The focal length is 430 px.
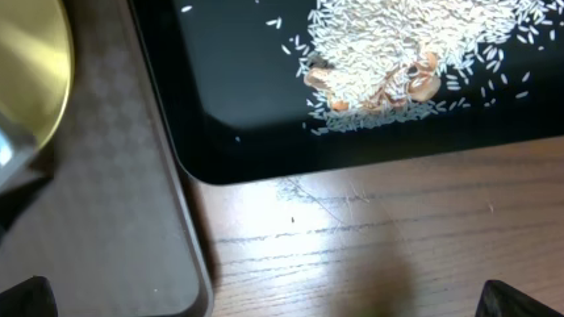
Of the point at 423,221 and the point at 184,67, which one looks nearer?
the point at 184,67

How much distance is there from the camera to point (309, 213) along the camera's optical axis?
0.307 m

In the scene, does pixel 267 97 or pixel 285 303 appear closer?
pixel 267 97

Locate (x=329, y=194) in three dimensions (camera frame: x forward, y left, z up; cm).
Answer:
(30.0, -3.3, -2.5)

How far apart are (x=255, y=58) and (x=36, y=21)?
0.147 metres

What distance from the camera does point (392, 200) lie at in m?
0.298

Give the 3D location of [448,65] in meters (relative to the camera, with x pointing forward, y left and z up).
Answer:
(0.257, -0.099, 0.055)

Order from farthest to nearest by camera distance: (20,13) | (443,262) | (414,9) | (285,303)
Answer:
(285,303) > (443,262) > (20,13) > (414,9)

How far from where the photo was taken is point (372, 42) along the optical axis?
255mm

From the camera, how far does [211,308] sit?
0.332 meters

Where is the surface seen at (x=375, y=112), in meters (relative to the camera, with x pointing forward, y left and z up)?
(0.271, -0.058, 0.029)

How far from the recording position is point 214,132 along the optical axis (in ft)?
0.943

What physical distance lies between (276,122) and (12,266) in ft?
0.855

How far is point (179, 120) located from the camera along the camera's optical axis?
267mm

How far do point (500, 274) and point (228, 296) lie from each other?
0.204m

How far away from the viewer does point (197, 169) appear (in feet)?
0.868

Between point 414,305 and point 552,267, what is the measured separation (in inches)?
3.87

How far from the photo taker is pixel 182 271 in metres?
0.333

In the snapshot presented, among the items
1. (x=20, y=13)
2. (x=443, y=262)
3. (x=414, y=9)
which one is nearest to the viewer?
(x=414, y=9)

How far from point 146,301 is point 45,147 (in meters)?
0.147

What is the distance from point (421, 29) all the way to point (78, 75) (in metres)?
0.222

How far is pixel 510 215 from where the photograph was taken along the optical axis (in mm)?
294

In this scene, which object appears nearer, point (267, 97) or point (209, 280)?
point (267, 97)
